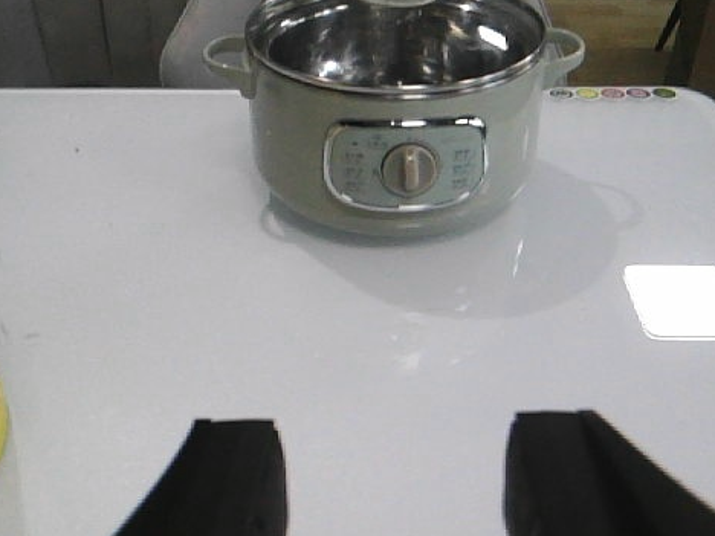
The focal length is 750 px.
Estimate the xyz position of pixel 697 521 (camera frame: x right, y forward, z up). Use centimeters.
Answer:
(3.7, 8.2, -2.8)

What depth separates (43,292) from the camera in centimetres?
57.2

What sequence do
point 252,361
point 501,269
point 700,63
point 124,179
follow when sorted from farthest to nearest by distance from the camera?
point 700,63 > point 124,179 > point 501,269 > point 252,361

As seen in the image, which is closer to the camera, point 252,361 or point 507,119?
point 252,361

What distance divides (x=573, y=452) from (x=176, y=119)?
739 millimetres

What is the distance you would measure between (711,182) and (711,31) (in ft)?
3.588

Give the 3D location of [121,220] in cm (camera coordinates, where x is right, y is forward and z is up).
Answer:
(-20.0, 64.5, 4.0)

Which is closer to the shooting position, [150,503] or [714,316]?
[150,503]

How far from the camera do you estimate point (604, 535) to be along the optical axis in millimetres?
86

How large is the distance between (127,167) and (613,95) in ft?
1.702

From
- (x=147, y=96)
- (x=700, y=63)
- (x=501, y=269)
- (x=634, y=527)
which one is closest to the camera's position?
(x=634, y=527)

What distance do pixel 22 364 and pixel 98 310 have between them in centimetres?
6.4

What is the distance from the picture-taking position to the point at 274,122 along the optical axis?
0.572 meters

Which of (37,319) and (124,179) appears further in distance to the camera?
(124,179)

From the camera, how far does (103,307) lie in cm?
55.7

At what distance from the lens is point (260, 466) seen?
0.327ft

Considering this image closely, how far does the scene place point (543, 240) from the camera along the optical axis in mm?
617

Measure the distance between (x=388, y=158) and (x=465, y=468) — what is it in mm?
221

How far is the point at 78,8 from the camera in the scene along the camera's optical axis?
1.447 meters

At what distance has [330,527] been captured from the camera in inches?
16.19

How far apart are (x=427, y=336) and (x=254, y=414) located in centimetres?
13.3

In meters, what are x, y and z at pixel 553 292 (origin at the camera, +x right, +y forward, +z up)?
(0.148, 0.564, -0.018)

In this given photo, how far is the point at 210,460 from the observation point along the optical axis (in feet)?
0.336
